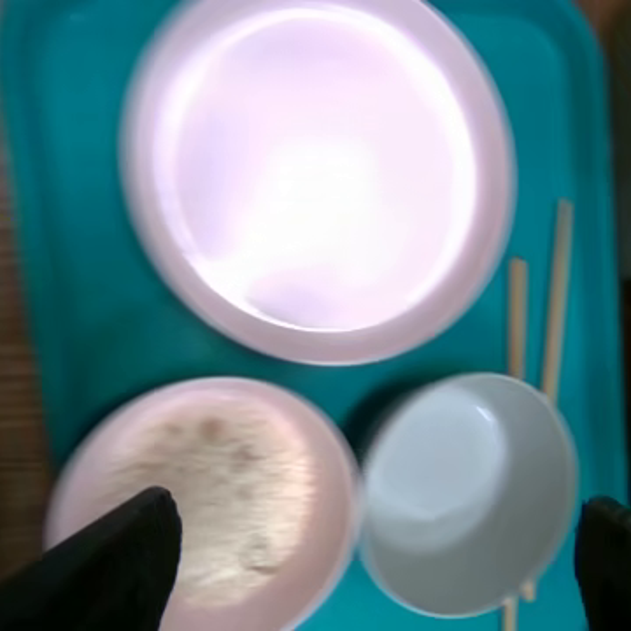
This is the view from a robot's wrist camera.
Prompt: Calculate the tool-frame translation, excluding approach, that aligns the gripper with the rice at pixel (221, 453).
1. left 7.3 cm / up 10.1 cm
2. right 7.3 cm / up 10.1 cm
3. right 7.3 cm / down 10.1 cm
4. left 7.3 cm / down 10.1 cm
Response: 4. left 7.3 cm / down 10.1 cm

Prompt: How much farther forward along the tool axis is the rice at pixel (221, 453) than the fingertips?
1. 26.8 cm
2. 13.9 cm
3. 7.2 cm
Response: 2. 13.9 cm

